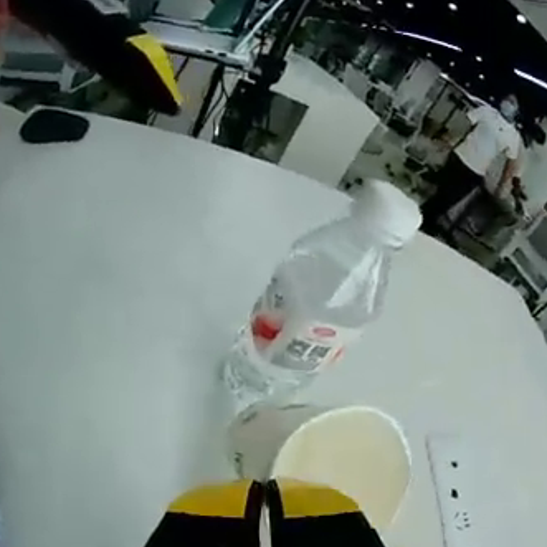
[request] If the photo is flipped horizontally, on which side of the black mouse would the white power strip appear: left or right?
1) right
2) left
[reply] 2
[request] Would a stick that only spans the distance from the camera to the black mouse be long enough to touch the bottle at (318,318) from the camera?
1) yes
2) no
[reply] 1
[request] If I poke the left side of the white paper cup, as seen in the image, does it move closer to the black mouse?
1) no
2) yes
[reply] 1
